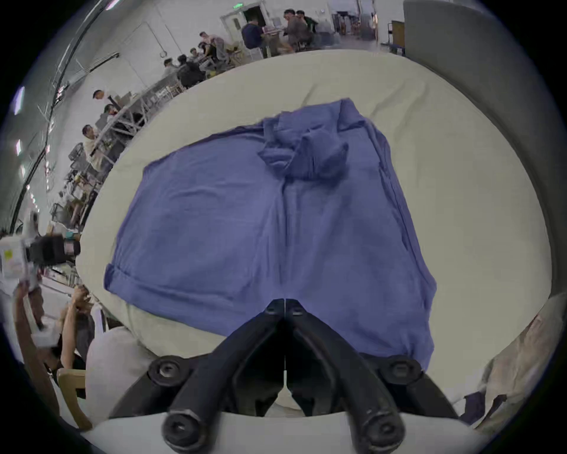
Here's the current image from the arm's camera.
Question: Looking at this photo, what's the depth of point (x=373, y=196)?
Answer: 18.1 cm.

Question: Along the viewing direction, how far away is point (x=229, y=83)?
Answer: 55.9 cm.

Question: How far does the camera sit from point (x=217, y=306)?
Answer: 17.4 cm.

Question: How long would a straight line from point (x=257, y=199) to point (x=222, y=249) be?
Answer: 7.9 cm.

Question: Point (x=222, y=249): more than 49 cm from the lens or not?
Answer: No.

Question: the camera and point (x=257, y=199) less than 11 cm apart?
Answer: No.

